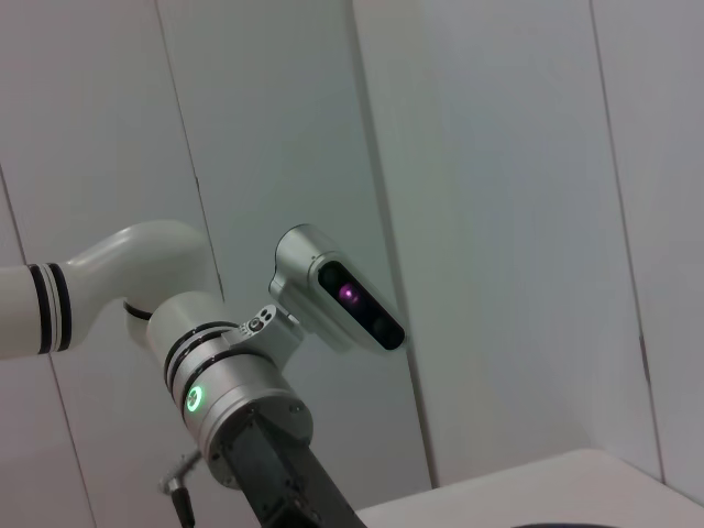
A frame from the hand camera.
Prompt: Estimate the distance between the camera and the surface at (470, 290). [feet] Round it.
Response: approximately 3 feet

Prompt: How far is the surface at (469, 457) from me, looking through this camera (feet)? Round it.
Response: approximately 4 feet

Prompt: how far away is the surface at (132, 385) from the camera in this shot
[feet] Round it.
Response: approximately 5 feet

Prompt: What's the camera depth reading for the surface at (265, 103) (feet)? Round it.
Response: approximately 5 feet

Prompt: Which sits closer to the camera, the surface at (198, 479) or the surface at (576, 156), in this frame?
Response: the surface at (576, 156)

